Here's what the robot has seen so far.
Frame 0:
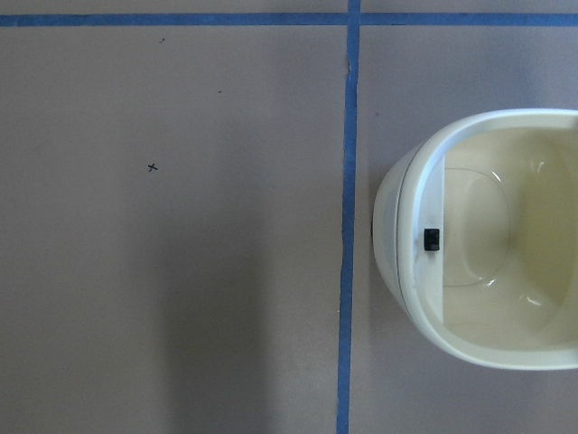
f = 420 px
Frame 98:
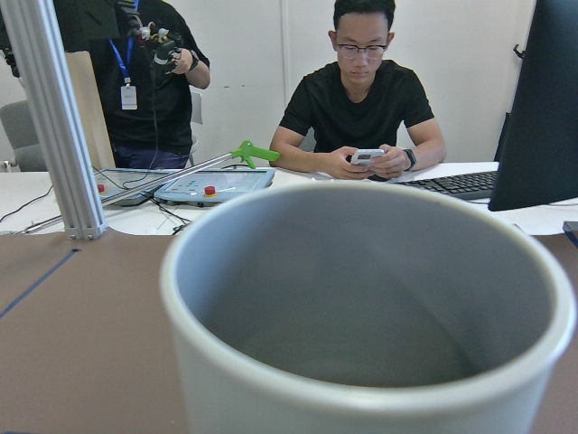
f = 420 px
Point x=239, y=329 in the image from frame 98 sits 0.123 m from the camera.
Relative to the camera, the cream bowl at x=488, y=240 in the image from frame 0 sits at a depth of 0.345 m.
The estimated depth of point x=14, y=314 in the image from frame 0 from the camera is 0.367 m.
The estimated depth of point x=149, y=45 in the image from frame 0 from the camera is 0.355 m.
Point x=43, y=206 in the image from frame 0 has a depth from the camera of 0.363 m.
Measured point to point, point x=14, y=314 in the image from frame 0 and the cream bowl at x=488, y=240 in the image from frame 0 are 0.413 m apart.
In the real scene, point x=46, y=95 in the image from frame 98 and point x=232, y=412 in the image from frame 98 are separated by 0.688 m, point to point.
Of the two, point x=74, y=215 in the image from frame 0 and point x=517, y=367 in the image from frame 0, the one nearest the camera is point x=517, y=367 in the image from frame 0.
